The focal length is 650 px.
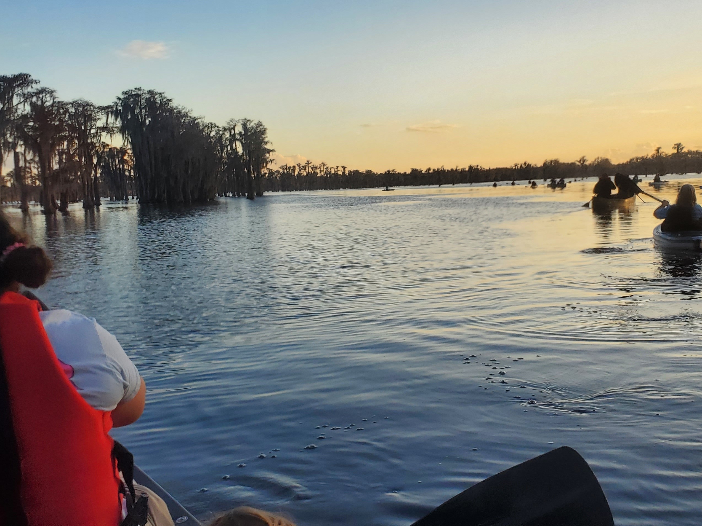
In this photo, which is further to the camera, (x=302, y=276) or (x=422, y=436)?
(x=302, y=276)

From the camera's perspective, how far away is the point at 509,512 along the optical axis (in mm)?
2697

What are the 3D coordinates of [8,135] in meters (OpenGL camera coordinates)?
(-27.90, 10.45, -56.05)

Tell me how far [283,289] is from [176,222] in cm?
2843

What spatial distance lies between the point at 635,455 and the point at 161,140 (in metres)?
78.2

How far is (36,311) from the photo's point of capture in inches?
79.0

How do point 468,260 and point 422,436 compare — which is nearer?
point 422,436

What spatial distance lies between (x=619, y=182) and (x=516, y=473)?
37566mm

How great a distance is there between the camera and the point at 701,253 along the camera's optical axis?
14456 mm

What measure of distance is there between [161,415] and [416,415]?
2291 mm

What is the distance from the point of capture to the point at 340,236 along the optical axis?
25925 mm

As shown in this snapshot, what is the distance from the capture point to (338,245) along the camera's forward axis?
2169 centimetres

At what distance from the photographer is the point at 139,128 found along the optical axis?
252ft

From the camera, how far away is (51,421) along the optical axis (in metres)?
2.01

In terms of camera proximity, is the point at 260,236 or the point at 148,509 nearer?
the point at 148,509

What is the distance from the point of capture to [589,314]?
355 inches

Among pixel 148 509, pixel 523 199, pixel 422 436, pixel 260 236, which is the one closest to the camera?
pixel 148 509

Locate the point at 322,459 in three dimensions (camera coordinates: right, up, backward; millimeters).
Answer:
(-201, -1441, -4816)

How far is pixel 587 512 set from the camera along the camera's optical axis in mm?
2606

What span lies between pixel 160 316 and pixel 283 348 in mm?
3398

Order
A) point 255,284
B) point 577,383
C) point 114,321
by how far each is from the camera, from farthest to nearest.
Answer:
point 255,284 → point 114,321 → point 577,383

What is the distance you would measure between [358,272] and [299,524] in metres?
11.0

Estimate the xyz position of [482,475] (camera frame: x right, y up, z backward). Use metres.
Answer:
(0.88, -1.42, -4.28)
